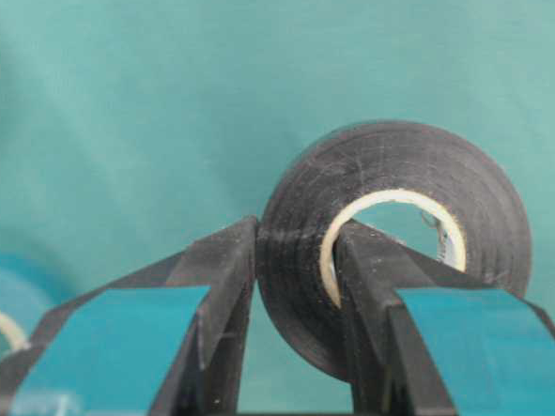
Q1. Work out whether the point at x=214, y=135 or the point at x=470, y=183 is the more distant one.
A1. the point at x=214, y=135

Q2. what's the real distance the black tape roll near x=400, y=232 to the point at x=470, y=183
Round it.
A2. 9 centimetres

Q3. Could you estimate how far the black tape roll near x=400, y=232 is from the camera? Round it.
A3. 23 centimetres

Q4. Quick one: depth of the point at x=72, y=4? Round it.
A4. 22 centimetres

